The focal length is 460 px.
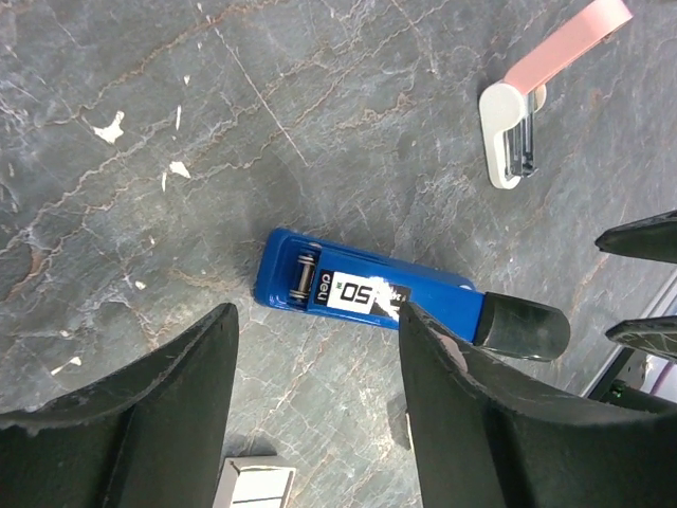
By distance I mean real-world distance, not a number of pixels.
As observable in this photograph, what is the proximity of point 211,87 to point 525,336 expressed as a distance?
16.7cm

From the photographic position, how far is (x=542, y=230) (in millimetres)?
336

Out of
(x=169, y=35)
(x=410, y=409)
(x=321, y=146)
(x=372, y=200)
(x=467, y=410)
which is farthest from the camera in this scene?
(x=372, y=200)

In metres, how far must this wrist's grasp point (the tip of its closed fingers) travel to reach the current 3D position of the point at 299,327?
0.058

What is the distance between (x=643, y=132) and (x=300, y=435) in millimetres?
422

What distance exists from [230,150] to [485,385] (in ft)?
0.410

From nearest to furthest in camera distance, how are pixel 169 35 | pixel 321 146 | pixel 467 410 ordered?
pixel 467 410, pixel 169 35, pixel 321 146

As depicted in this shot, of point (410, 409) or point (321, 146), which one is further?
point (321, 146)

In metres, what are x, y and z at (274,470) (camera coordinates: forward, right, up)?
(0.192, -0.027, -0.092)

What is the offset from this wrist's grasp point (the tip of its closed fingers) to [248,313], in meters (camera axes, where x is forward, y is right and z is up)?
(0.036, -0.030, -0.005)

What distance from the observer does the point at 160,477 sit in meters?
0.075

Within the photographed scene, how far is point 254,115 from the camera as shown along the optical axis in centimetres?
17.2

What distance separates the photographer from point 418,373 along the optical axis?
0.382 ft

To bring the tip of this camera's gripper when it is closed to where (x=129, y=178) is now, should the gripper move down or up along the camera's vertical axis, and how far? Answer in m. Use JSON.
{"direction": "up", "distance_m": 0.044}

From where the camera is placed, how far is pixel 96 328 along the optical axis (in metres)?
0.148

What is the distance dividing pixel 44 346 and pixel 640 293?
0.559 meters

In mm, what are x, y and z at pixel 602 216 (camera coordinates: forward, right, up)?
(403, 229, 33)

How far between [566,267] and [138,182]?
337 millimetres

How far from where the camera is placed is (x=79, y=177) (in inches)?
5.41

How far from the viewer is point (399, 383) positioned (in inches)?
10.12

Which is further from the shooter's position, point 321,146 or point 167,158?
point 321,146

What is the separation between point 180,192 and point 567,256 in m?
0.321

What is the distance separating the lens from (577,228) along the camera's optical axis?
37.5 cm

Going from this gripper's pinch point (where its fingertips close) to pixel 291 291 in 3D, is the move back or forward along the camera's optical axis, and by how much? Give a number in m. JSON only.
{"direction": "forward", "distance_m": 0.021}

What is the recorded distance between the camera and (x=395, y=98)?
21.8cm

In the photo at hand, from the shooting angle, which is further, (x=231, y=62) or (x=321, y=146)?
(x=321, y=146)

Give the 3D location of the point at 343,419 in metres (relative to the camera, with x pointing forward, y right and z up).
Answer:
(0.233, 0.002, -0.084)
